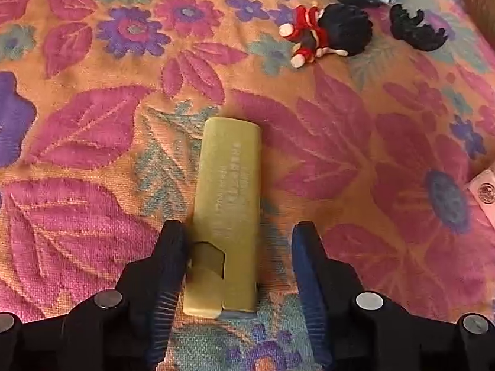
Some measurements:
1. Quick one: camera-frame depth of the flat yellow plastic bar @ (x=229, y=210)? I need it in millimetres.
Estimated at 127 mm.
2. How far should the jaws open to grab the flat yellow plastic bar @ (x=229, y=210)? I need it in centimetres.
2.4 cm wide.
